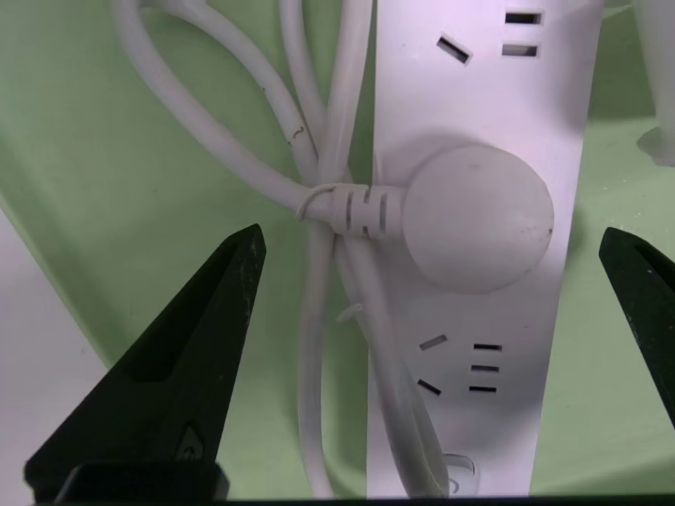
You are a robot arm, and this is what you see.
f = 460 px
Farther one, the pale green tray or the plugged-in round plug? The pale green tray.
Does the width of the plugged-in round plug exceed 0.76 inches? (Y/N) Y.
